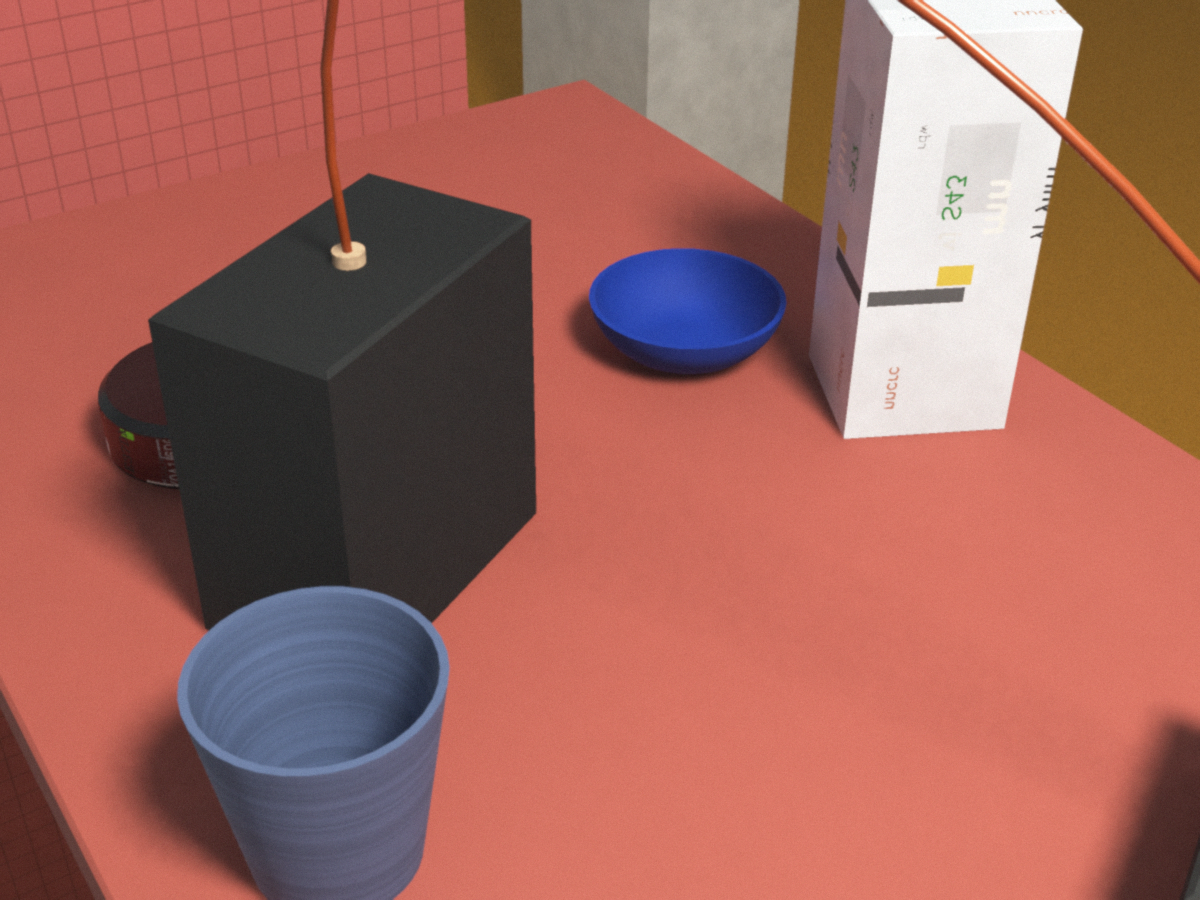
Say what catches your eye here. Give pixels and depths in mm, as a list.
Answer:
- bowl (687,308): 823 mm
- box (934,213): 674 mm

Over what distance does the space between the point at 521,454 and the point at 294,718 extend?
0.164 metres

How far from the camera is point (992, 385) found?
0.731 m

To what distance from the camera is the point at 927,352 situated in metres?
0.716

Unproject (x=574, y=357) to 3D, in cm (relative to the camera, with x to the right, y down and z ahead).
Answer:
(-1.3, -4.6, 79.5)

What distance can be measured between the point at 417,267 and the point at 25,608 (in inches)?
8.75

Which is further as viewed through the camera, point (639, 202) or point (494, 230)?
point (639, 202)

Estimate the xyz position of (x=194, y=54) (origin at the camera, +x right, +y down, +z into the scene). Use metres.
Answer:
(-0.285, -0.278, 1.112)

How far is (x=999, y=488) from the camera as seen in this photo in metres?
0.711

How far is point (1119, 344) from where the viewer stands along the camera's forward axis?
2.481 metres

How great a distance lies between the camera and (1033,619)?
64.0 centimetres

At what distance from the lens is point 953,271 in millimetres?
692

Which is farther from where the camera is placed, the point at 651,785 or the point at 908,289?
the point at 908,289

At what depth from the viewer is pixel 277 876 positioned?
1.653 ft

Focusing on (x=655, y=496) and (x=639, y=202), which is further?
(x=639, y=202)

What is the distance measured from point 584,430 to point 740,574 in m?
0.122

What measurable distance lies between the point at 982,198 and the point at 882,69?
0.074 meters

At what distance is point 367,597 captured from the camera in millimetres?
523
